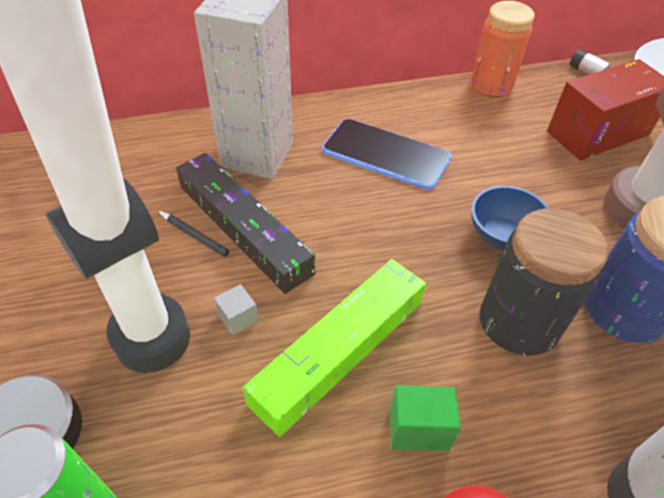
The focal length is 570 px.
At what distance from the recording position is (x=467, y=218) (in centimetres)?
66.7

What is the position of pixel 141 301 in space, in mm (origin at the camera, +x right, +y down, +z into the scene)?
(-159, 44, 471)

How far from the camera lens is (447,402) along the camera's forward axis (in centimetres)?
46.3

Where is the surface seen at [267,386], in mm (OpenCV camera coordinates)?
(-55, 118, 483)

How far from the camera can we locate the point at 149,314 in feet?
1.601

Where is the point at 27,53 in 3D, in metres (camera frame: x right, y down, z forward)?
(-0.132, -0.084, 0.250)

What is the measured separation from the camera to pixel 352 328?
1.714 feet

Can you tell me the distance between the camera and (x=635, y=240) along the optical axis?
50.0 cm

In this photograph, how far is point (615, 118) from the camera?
0.700 metres

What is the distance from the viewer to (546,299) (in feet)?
1.561

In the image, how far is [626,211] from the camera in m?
0.644

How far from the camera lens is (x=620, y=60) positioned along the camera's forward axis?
887 millimetres

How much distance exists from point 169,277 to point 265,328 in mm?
124

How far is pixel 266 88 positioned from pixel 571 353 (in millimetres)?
408

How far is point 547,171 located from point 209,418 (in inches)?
19.86
